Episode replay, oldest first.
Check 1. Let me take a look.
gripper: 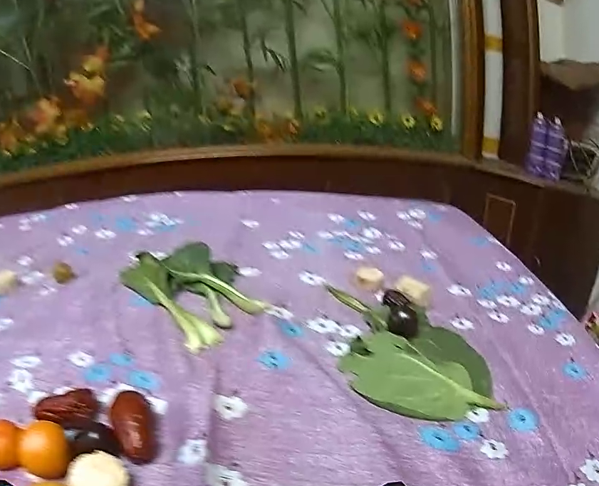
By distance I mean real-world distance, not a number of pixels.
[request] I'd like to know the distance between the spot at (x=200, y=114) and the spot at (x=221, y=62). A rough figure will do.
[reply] Straight line: 0.2 metres.
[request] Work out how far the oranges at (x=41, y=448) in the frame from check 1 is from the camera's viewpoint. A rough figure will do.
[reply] Roughly 0.2 metres from the viewpoint.
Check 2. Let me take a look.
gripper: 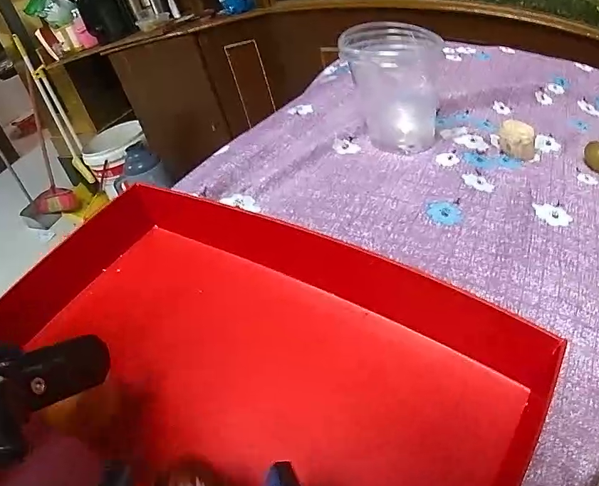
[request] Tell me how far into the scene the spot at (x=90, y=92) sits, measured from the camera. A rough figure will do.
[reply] It's about 1.8 metres away.
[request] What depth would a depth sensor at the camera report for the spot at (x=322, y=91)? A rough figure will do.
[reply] About 0.4 metres.
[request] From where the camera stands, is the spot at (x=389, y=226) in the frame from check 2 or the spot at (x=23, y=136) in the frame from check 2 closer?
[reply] The spot at (x=389, y=226) in the frame from check 2, it seems.
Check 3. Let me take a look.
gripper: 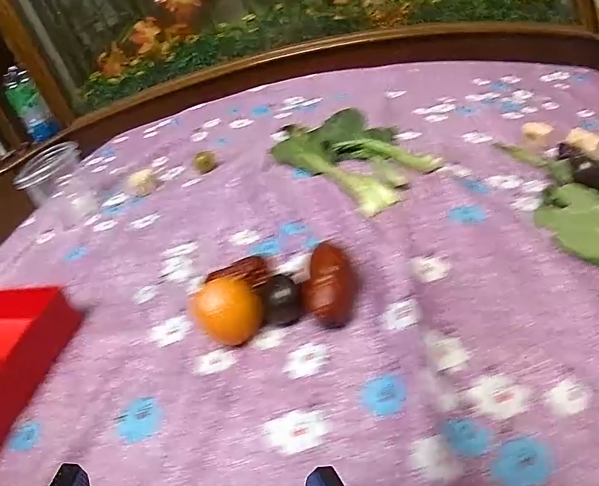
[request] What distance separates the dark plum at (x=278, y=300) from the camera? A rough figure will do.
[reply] Somewhere near 0.2 metres.
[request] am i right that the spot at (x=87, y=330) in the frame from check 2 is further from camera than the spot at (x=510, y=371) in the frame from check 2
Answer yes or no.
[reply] Yes.
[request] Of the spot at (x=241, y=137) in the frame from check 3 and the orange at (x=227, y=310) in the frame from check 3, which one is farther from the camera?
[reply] I think the spot at (x=241, y=137) in the frame from check 3.
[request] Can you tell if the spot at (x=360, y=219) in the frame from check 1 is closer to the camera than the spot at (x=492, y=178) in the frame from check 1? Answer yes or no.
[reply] Yes.
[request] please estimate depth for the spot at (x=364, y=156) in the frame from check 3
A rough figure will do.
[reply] It's 0.4 metres away.
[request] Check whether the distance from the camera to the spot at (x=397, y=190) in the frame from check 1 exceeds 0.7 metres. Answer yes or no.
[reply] Yes.
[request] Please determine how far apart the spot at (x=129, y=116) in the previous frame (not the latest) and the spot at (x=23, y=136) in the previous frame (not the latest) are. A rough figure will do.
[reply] roughly 2.2 metres
